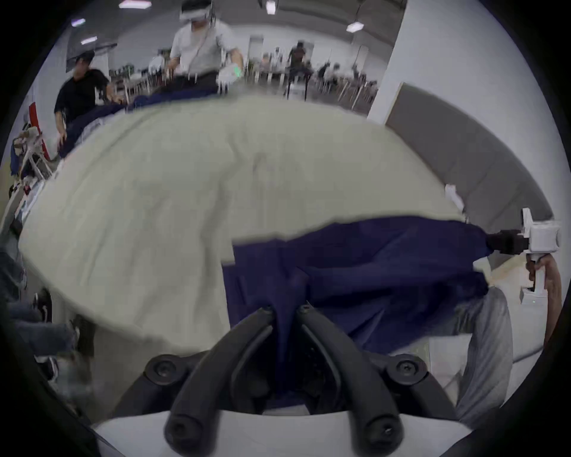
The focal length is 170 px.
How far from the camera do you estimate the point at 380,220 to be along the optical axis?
0.290m

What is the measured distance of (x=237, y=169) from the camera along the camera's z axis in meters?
0.309

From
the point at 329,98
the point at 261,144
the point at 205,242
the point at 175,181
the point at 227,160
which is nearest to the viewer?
the point at 205,242

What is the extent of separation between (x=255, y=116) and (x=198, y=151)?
0.975ft

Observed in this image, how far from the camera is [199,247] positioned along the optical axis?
0.676 ft

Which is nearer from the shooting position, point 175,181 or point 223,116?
point 175,181

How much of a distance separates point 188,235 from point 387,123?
132.4cm

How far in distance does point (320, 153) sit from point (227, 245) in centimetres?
32.9

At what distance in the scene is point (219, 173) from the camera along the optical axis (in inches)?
11.61

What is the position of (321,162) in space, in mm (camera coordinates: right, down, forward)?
(85, -160, 380)

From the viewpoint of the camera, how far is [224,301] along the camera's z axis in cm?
17.6

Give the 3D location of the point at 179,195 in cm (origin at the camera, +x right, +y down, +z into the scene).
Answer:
(-18.0, -5.8, 24.8)

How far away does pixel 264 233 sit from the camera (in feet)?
0.784

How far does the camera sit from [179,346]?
0.134 m

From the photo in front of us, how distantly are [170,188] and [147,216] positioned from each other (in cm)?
6.8

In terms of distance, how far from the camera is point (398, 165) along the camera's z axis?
0.490 m

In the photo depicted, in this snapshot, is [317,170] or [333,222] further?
[317,170]

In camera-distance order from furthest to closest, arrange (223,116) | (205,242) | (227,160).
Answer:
(223,116), (227,160), (205,242)

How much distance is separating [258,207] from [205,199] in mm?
88

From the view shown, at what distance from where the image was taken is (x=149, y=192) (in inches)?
9.47

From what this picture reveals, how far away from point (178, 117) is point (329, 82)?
7100 millimetres

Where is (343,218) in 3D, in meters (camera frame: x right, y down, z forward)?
(0.101, -0.018, 0.284)

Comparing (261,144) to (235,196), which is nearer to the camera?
(235,196)
